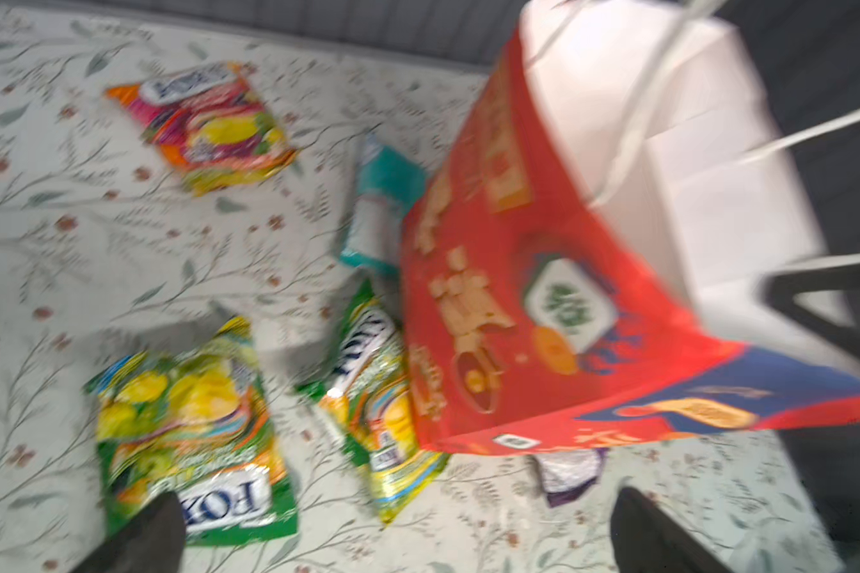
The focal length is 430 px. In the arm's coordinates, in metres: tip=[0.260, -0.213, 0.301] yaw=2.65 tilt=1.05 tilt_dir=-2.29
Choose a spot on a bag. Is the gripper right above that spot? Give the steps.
Bag: pixel (564, 352)
Where the gripper would land: (260, 531)
Error right in the image: about 0.115 m
Error up in the image: about 0.071 m
Image right, in the arm's axes = (cos(yaw), sin(yaw)) = (cos(2.65), sin(2.65)) = (-0.882, 0.472)
Image up, in the arm's axes = (-sin(yaw), cos(yaw)) = (-0.472, -0.882)
Move = error right * image right + error up * image up = 0.115 * (-0.882, 0.472) + 0.071 * (-0.472, -0.882) = (-0.135, -0.008) m
Goal = tip + move = (0.260, -0.213) + (-0.135, -0.008) = (0.125, -0.221) m
Distance to move = sqrt((-0.135)^2 + (-0.008)^2) = 0.135 m
Lined up (within 0.02 m)? 0.135 >= 0.02, so no
